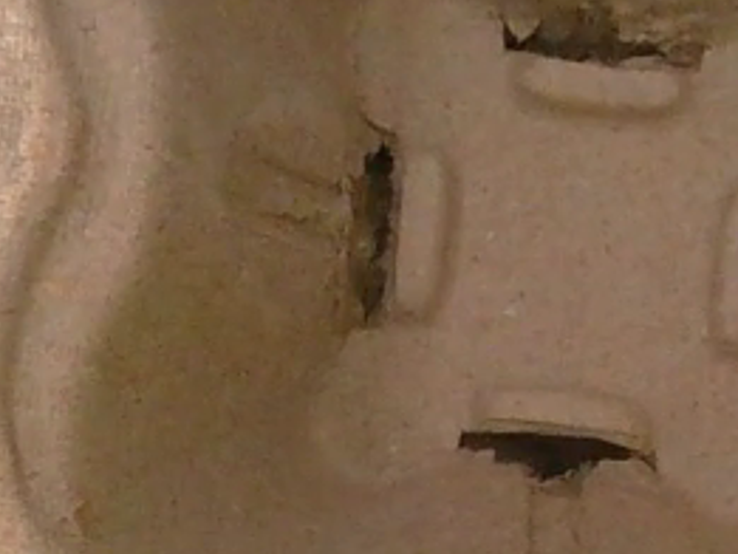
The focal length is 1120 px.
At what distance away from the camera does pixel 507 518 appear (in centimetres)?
10.6

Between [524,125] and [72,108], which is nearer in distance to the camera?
[72,108]

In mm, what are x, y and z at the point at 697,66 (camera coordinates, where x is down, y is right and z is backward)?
(-23, 35, -120)

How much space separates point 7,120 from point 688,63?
0.227ft

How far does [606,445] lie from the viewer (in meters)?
0.117

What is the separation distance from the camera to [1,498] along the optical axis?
0.088 m

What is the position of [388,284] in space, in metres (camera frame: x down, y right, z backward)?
(0.001, 0.002, -0.123)

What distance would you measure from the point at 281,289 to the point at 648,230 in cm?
4.0

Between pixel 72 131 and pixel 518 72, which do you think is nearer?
pixel 72 131

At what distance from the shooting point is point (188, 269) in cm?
9.9

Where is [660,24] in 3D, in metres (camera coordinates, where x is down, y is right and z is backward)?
(-0.027, 0.031, -0.119)

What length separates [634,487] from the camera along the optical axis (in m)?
0.113

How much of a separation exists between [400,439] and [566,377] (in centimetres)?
1.9

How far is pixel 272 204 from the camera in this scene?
0.360ft

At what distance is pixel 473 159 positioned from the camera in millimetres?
123

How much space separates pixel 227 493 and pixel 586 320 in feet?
0.142

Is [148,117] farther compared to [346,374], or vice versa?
[346,374]

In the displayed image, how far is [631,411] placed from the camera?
0.386 ft

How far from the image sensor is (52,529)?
8.9cm

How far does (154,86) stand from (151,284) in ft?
0.051
